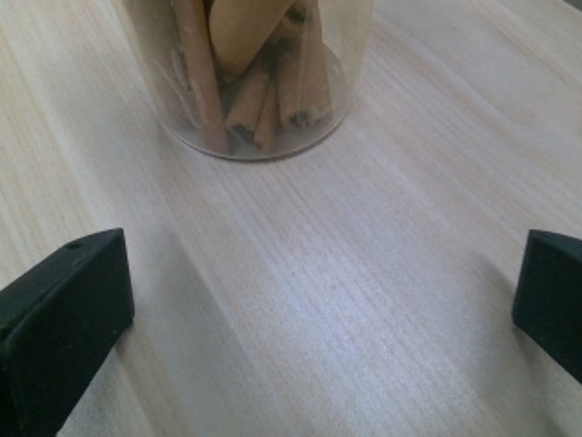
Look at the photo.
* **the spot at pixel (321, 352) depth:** 9.2 cm
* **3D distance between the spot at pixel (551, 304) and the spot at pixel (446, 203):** 4.2 cm
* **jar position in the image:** (253, 73)
